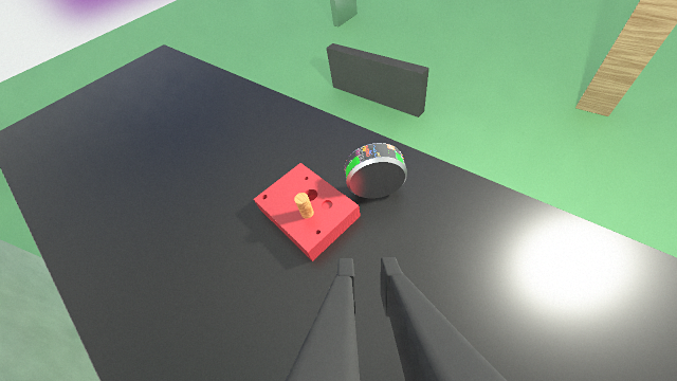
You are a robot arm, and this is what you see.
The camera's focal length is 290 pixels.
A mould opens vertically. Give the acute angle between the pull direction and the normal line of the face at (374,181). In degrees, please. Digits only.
90

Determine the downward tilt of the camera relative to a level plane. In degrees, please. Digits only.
52

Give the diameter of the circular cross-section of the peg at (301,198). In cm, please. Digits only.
1.8

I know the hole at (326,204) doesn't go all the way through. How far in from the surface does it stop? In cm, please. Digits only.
0.5

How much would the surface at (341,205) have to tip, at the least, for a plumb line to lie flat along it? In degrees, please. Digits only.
90

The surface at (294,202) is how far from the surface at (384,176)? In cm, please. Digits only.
13.3

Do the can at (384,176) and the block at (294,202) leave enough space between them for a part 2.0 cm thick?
No

